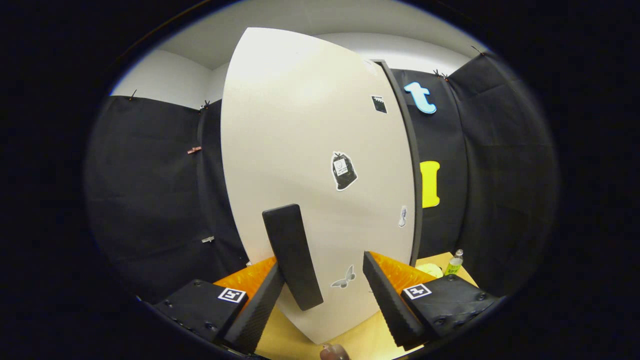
Query: For this image, determine the depth of pixel <213, 114>. In cm, please. No need to be exact. Answer in a sentence.
Result: The distance between the lens and pixel <213, 114> is 81 cm.
Query: what depth is pixel <233, 283> at
In cm, please. No need to be exact. Answer in a sentence.
Result: In this image, the depth of pixel <233, 283> is roughly 8 cm.
Query: How far off is pixel <439, 174> from whoever took this picture in cm? No need to be exact. Answer in a sentence.
Result: The photo places pixel <439, 174> at a depth of 75 cm.
Query: Between pixel <446, 191> and pixel <244, 288>, which is further from where the shot was taken? Answer in a sentence.
Result: Ranking pixel <244, 288> and pixel <446, 191> by depth, the farther comes out as pixel <446, 191>.
Query: How far off is pixel <217, 224> from whoever took this picture in cm? No need to be exact. Answer in a sentence.
Result: The distance from the camera to pixel <217, 224> is 81 cm.
Query: Say the depth of pixel <436, 139>. In cm, please. No need to be exact. Answer in a sentence.
Result: Looking through the camera, pixel <436, 139> is about 74 cm away.
Query: How far does pixel <436, 139> sit from pixel <446, 191> in cm? No need to be exact. Answer in a sentence.
Result: Taking depth into account, pixel <446, 191> and pixel <436, 139> are 34 cm apart.
